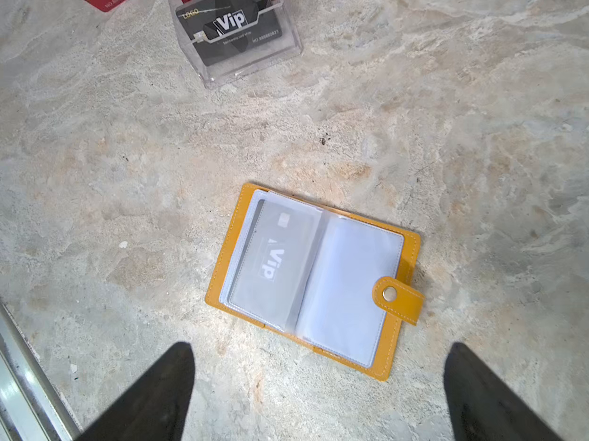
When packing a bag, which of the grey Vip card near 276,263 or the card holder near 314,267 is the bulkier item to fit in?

the card holder

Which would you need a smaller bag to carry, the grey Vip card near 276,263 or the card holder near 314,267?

the grey Vip card

